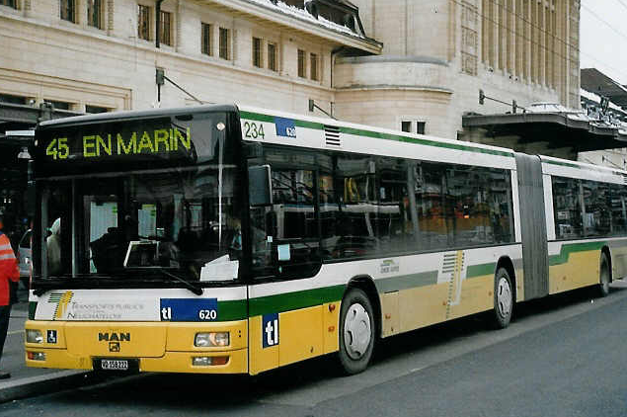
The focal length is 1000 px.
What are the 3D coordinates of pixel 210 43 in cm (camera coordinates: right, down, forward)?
(-353, -564, 3405)

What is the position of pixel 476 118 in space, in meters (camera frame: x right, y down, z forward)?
(7.46, -4.14, 45.51)

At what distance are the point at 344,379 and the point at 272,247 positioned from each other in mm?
2114

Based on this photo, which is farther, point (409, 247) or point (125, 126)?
point (409, 247)

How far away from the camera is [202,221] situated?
9.04 metres

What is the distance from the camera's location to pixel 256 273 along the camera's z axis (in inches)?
365

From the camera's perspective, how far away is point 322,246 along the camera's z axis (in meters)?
10.6

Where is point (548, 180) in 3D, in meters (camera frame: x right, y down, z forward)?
(4.39, -0.53, 18.61)

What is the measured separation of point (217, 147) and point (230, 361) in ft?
6.32

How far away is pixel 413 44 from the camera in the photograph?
44.9 meters

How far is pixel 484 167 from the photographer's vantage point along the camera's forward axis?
15641 mm

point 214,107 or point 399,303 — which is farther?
point 399,303

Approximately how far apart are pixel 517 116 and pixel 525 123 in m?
0.63

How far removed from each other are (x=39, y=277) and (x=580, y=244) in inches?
511

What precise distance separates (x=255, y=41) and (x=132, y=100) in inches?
303

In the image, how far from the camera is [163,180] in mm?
9205

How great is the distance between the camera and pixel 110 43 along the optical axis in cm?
2931

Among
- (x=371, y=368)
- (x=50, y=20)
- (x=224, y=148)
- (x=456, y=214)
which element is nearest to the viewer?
(x=224, y=148)

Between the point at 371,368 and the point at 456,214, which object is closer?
the point at 371,368

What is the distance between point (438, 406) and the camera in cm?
918

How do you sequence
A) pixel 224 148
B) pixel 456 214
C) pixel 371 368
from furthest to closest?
pixel 456 214
pixel 371 368
pixel 224 148

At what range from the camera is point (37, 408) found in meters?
9.34

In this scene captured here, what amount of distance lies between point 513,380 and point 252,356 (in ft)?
10.1
